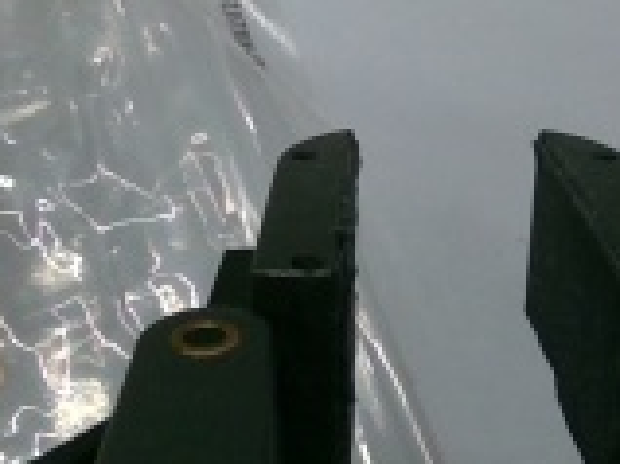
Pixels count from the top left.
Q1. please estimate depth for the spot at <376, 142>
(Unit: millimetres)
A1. 193

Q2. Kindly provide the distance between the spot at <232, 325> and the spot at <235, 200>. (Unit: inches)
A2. 4.3

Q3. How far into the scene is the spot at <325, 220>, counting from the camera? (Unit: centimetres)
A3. 8.5

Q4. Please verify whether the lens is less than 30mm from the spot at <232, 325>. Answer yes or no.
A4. no

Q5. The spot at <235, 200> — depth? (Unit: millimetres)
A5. 182

